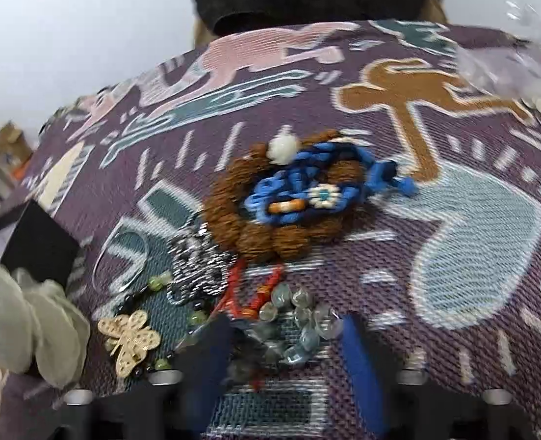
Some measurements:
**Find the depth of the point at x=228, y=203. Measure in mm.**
Close to 169mm.

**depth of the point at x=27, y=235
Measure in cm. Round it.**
The camera is 16cm from the point at x=27, y=235.

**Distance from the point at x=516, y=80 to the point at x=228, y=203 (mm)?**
About 228mm, straight-line.

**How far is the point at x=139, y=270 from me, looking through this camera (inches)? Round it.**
Roughly 7in.

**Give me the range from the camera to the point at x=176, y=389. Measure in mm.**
Approximately 71mm.

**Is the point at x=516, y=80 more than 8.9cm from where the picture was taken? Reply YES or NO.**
YES

